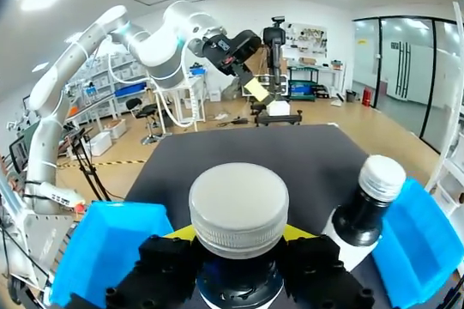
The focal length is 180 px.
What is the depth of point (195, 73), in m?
2.753
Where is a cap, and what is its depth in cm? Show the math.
Position in the image: (238, 202)
Edges: (189, 211), (286, 211)
Apparent size = 286 − 189 = 97 px
Actual size ≈ 4.2 cm
Depth = focal length × actual size / apparent size = 180 × 4.2 / 97 = 7.8 cm
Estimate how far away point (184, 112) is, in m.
2.906
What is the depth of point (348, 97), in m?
3.617
